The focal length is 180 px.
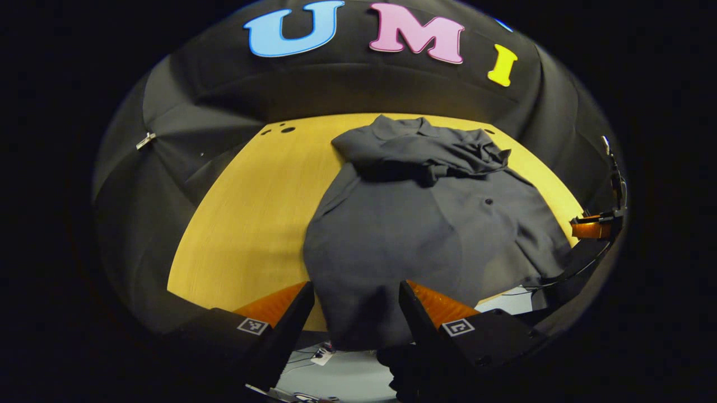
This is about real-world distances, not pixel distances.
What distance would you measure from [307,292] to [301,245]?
0.388ft

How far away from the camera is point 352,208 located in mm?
272

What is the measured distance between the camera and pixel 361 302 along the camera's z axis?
0.167m

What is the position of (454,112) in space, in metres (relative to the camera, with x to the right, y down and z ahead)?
(0.438, -0.488, 0.631)

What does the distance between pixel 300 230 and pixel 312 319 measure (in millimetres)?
144

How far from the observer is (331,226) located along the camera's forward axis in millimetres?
248

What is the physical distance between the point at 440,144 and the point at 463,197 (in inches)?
5.64

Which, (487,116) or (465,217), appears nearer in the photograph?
(465,217)

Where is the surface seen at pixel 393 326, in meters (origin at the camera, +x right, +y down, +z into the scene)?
(0.036, 0.140, 0.143)

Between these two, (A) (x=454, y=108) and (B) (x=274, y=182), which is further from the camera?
(A) (x=454, y=108)

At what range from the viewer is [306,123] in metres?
0.590

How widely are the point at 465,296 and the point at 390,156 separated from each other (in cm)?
25.9

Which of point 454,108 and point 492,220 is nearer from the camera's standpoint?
point 492,220

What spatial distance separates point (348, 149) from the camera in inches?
14.50

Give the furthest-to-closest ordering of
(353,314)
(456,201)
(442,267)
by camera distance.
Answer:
(456,201) → (442,267) → (353,314)

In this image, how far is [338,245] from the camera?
223mm

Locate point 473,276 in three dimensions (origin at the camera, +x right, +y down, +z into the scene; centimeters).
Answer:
(14.2, 9.8, 17.3)

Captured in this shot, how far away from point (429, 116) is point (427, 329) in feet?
2.709

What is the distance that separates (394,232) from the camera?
0.235 m

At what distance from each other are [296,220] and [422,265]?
0.194 meters

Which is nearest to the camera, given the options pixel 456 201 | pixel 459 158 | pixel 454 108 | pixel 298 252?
pixel 298 252

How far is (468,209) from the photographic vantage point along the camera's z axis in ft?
0.821

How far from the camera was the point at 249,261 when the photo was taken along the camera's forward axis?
0.695 feet
